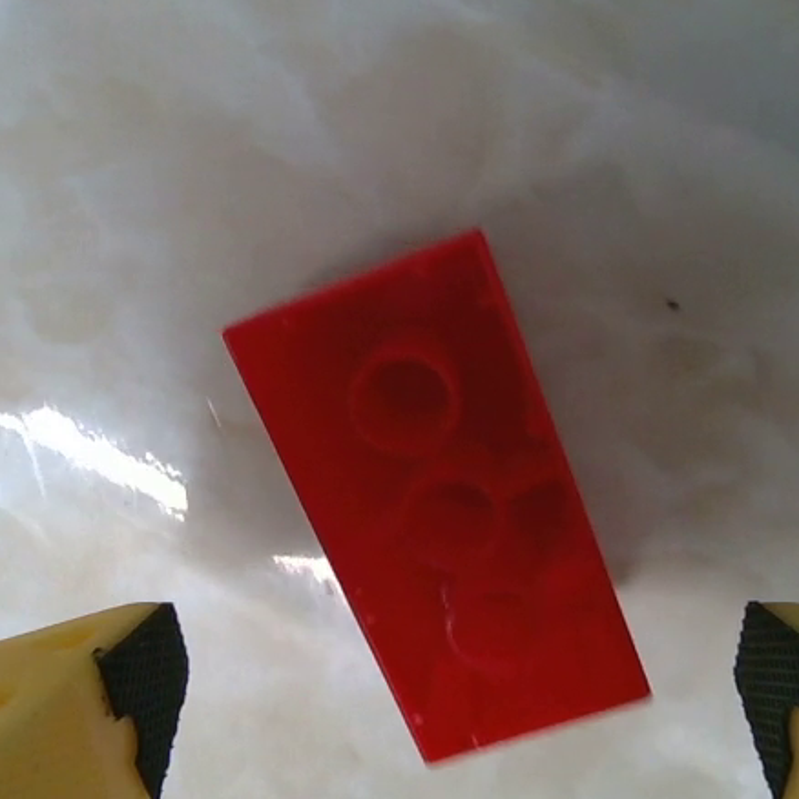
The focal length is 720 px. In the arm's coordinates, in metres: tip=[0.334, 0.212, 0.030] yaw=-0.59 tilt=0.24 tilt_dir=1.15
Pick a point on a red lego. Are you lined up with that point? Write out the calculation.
Red lego: at (438, 498)
Where the gripper would land: (464, 640)
Offset right in the image ≈ -0.003 m
Offset up in the image ≈ 0.021 m
Image right, in the arm's axes = (cos(yaw), sin(yaw)) = (cos(-0.59), sin(-0.59)) = (0.831, -0.556)
Image up, in the arm's axes = (-sin(yaw), cos(yaw)) = (0.556, 0.831)
Move = offset right × image right + offset up × image up = -0.003 × (0.831, -0.556) + 0.021 × (0.556, 0.831) = (0.009, 0.019) m
Target = tip + move = (0.334, 0.212) + (0.009, 0.019) = (0.343, 0.231) m
Distance to move = √(0.009² + 0.019²) = 0.021 m
Lined up (within 0.02 m)? 0.021 ≥ 0.02, so no
